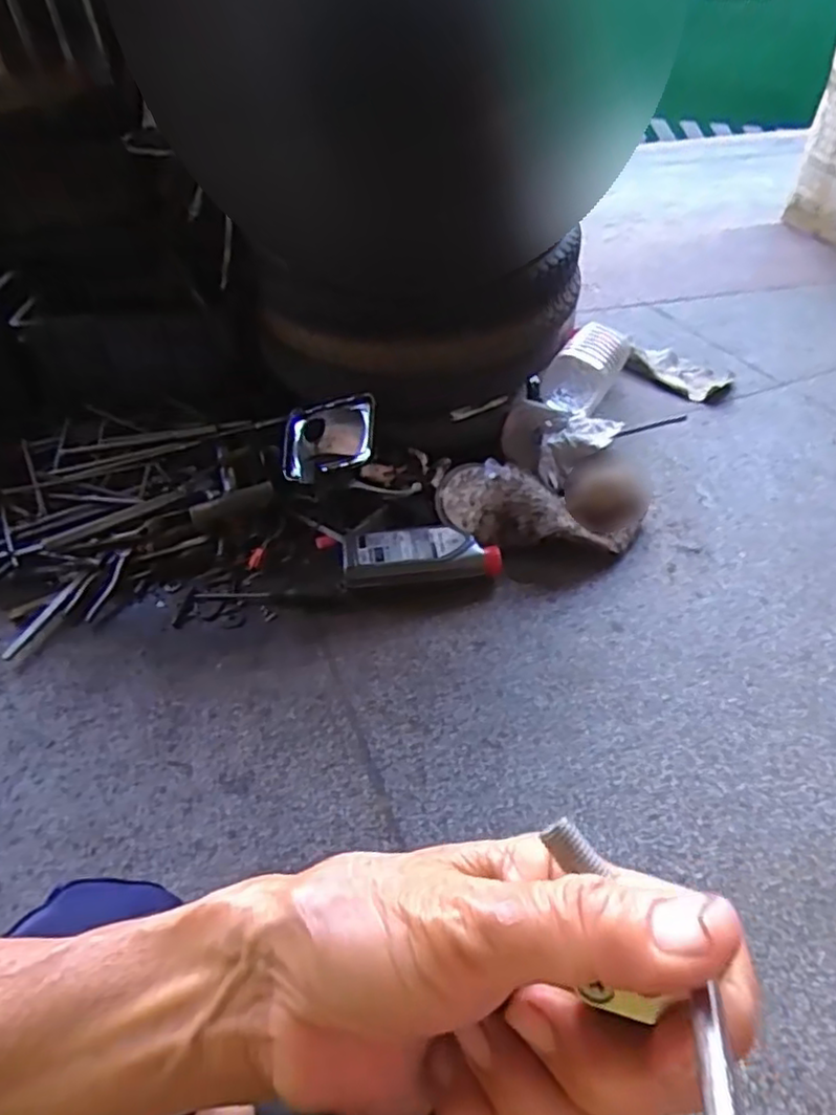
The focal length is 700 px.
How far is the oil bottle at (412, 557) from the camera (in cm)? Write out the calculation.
Opposite edges: (342, 562), (498, 548)
Physical size: about 23.9 cm
Size in the image = sqrt((498 - 342)^2 + (562 - 548)^2) = 157 px
Depth = focal length * physical size / size in the image = 700 * 23.9 / 157 = 106.6 cm
